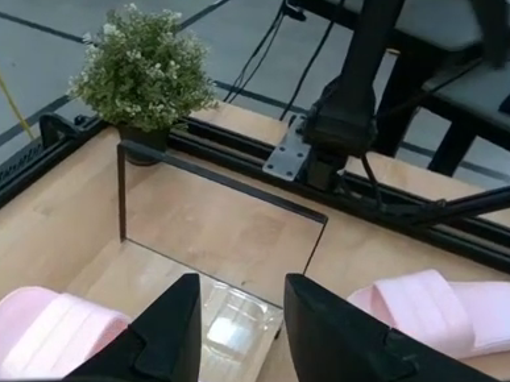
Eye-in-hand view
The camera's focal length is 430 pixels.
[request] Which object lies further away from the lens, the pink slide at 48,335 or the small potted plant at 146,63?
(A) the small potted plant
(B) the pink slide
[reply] A
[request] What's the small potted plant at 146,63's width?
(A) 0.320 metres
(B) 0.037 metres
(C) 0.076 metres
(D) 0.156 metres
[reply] D
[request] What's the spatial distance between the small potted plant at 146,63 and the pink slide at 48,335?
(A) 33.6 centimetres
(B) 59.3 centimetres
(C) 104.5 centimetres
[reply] A
